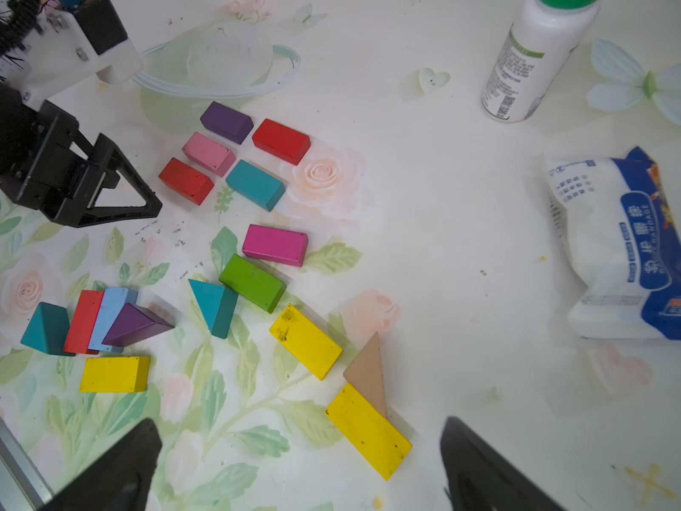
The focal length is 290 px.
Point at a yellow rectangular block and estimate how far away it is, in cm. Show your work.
Pixel: (111, 373)
Opposite edges: (83, 374), (147, 374)
Apparent size = 147 - 83 = 64 px
True size ≈ 6.3 cm
Depth = focal length × true size / apparent size = 290 × 6.3 / 64 = 28.5 cm
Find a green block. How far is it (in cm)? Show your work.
Pixel: (261, 288)
Opposite edges: (226, 265), (279, 299)
Apparent size = √((279 - 226)² + (299 - 265)²) = 63 px
True size ≈ 6.2 cm
Depth = focal length × true size / apparent size = 290 × 6.2 / 63 = 28.5 cm
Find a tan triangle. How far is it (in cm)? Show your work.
Pixel: (364, 373)
Opposite edges: (345, 378), (382, 375)
Apparent size = √((382 - 345)² + (378 - 375)²) = 37 px
True size ≈ 2.7 cm
Depth = focal length × true size / apparent size = 290 × 2.7 / 37 = 21.2 cm
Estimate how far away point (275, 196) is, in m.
0.30
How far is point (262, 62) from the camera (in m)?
0.38
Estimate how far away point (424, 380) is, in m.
0.23
